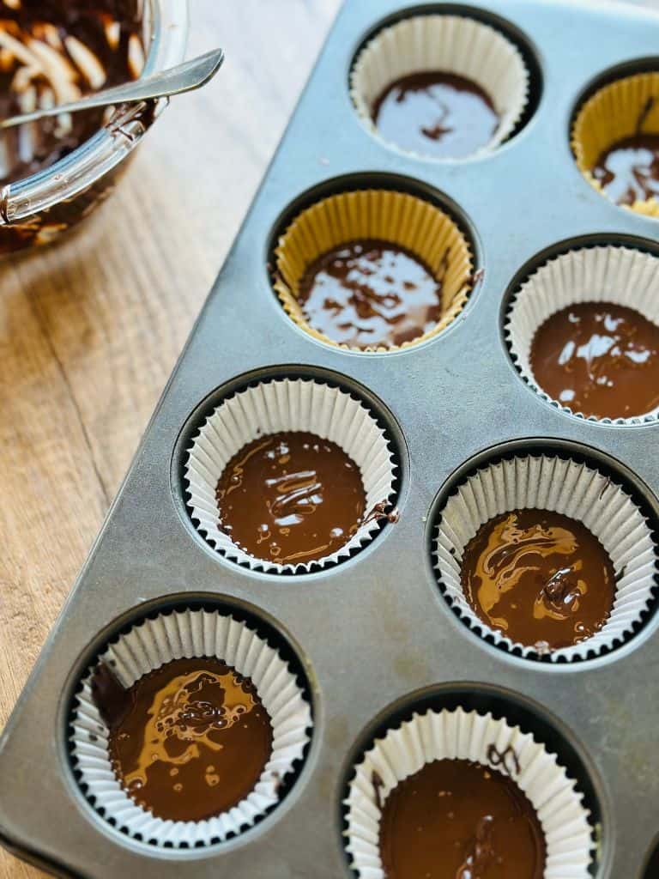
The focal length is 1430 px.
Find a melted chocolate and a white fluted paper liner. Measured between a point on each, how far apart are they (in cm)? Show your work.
Melted chocolate: pixel (187, 739), depth ≈ 41.4 cm
White fluted paper liner: pixel (160, 652), depth ≈ 42.3 cm
Gap across the image ≈ 2.5 cm
Depth gap = 42.3 - 41.4 = 0.9 cm
Total distance = √(gap across the image² + depth gap²) = √(2.5² + 0.9²) = 2.7 cm
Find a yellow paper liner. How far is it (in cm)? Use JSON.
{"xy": [382, 226], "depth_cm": 49.9}
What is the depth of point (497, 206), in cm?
47.7
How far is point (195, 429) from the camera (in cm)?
44.3
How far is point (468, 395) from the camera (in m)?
0.44
